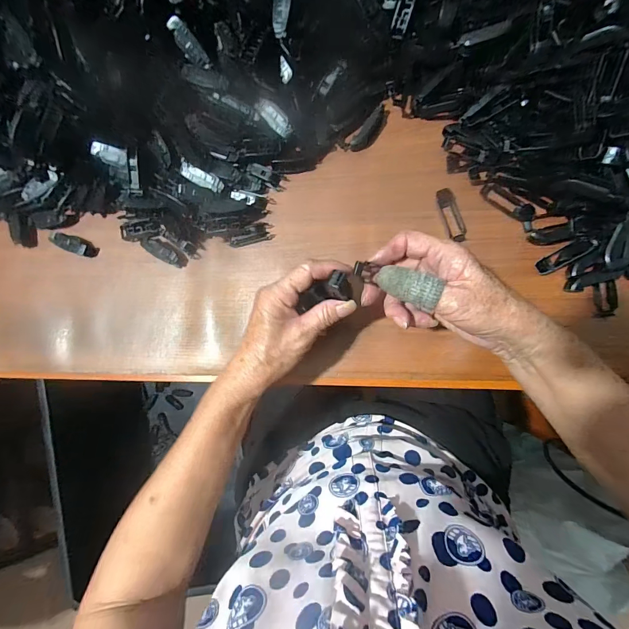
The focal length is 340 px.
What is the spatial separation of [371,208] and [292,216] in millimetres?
91

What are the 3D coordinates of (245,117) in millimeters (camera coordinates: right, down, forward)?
(-71, -202, 345)

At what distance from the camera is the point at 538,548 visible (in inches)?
25.78

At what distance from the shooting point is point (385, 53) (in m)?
0.35

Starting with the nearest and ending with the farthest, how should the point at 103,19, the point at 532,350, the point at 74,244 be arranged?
1. the point at 532,350
2. the point at 103,19
3. the point at 74,244

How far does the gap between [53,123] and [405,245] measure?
36.7 centimetres

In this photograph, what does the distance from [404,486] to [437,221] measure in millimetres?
272

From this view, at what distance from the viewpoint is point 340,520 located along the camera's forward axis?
0.955 feet

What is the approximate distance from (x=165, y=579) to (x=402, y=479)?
0.22 metres

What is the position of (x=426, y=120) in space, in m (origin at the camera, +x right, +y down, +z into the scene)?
(0.124, -0.217, 0.376)

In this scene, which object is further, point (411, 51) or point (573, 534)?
point (573, 534)

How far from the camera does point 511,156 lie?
0.34 meters

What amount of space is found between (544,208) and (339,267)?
0.24m

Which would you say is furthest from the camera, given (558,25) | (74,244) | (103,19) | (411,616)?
(74,244)

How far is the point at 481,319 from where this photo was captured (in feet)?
0.79

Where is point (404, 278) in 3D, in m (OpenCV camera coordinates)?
(0.068, -0.027, 0.255)

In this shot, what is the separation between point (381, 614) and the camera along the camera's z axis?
20.7 cm

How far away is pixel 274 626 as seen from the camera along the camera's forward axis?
0.720ft

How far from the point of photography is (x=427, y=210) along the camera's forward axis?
36.7 centimetres

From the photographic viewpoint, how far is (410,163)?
1.226 feet

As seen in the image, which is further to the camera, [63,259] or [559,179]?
[63,259]

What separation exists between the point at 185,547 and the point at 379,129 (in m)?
0.46

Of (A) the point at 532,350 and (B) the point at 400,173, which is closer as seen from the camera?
(A) the point at 532,350
